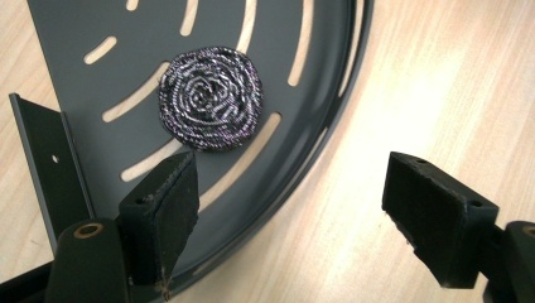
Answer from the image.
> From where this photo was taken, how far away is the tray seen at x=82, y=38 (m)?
0.182 metres
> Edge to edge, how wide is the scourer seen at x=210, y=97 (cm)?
5.4 centimetres
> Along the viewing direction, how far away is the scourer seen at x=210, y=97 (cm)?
14.3 centimetres
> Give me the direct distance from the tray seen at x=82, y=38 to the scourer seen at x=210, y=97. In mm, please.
113 millimetres
